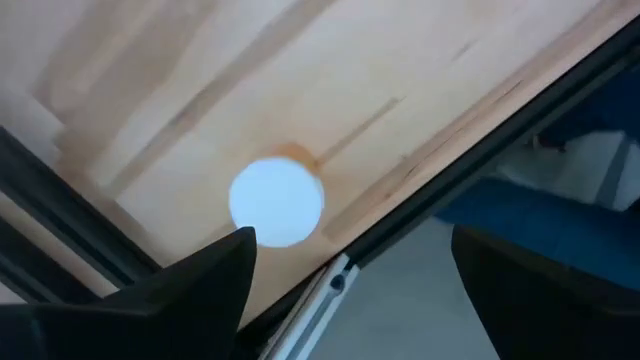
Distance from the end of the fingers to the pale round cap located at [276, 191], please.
2.2 inches.
